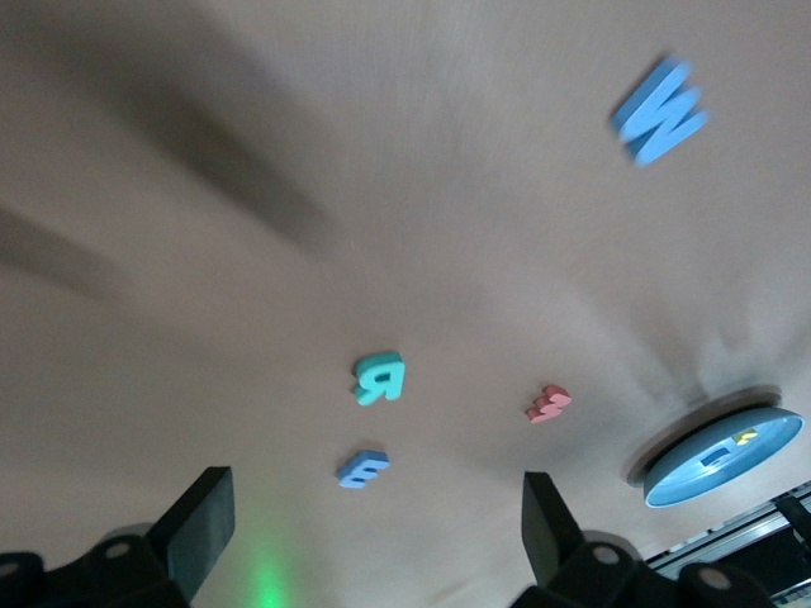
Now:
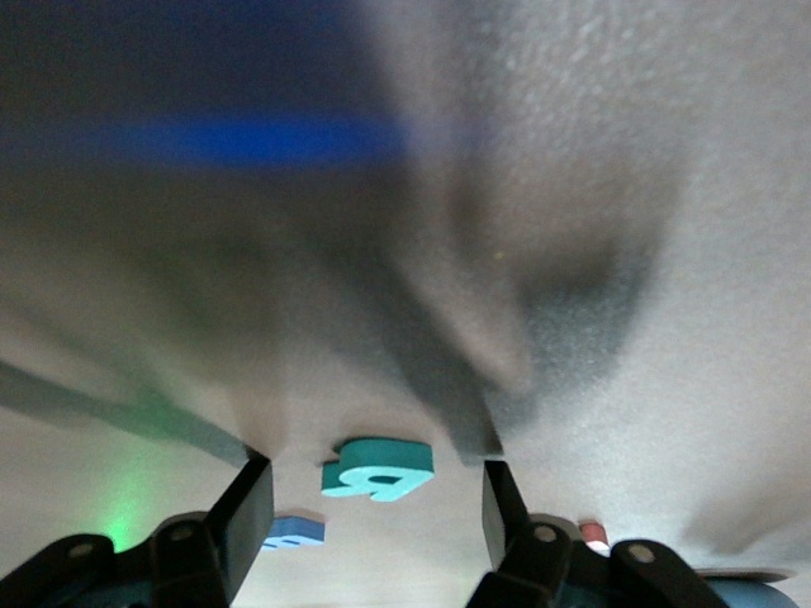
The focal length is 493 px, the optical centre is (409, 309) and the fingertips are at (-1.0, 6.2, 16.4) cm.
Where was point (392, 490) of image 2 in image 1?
[392, 386]
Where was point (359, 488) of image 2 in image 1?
[375, 390]
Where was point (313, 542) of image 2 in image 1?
[384, 465]
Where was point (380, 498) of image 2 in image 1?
[391, 396]
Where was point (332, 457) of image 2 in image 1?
[355, 381]
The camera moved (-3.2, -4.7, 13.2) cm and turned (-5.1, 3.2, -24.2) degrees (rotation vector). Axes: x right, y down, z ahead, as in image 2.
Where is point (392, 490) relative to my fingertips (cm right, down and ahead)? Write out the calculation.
In image 1: (392, 386)
Lens distortion: small
Corrected for the turn = (392, 386) rotated by (5.1, -3.2, 24.2) degrees = (345, 324)
Disparity in y = 324 − 490 = -166 px
Pixels from centre = 324 − 309 = 15 px
Depth = (focal length × move down − pixels from centre × move ahead) / disparity = (493 × (-4.7) − 15 × 13.2) / (-166) = (-2317.1 − 198) / (-166) = -2515.1 / (-166) = 15.2 cm
Right of the camera = (x − centre x) × depth / focal length = (392 − 409) × 15.2 / 493 = -0.5 cm
Down from the camera = (y − centre y) × depth / focal length = (490 − 309) × 15.2 / 493 = 5.6 cm
From the fingertips = (right, down, depth) − fingertips = (-0.5, 5.6, 15.2) − (-1.0, 6.2, 16.4) = (0.5, -0.6, -1.2) cm
Is that point where the fingertips would close? yes
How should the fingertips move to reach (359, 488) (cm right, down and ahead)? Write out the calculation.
In image 1: (375, 390)
Lens distortion: small
Corrected for the turn = (375, 390) rotated by (5.1, -3.2, 24.2) degrees = (327, 320)
Disparity in y = 320 − 488 = -168 px
Pixels from centre = 320 − 309 = 11 px
Depth = (focal length × move down − pixels from centre × move ahead) / disparity = (493 × (-4.7) − 11 × 13.2) / (-168) = (-2317.1 − 145.2) / (-168) = -2462.3 / (-168) = 14.7 cm
Right of the camera = (x − centre x) × depth / focal length = (359 − 409) × 14.7 / 493 = -1.5 cm
Down from the camera = (y − centre y) × depth / focal length = (488 − 309) × 14.7 / 493 = 5.3 cm
From the fingertips = (right, down, depth) − fingertips = (-1.5, 5.3, 14.7) − (-1.0, 6.2, 16.4) = (-0.5, -0.9, -1.7) cm
Is that point where the fingertips would close? maybe
